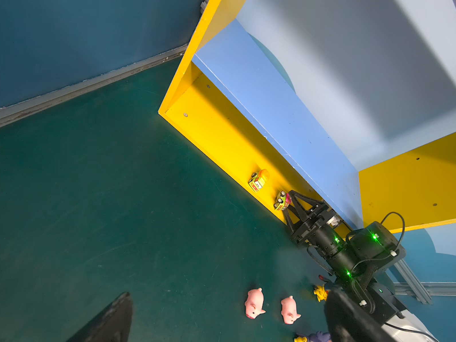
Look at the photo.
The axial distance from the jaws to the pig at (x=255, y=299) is 16.1 cm.
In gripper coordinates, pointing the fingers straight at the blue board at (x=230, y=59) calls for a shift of 0.2 cm to the right and 12.0 cm up.
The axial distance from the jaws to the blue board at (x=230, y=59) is 32.2 cm.
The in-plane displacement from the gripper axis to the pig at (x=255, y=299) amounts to 4.6 cm to the right and 24.1 cm down.
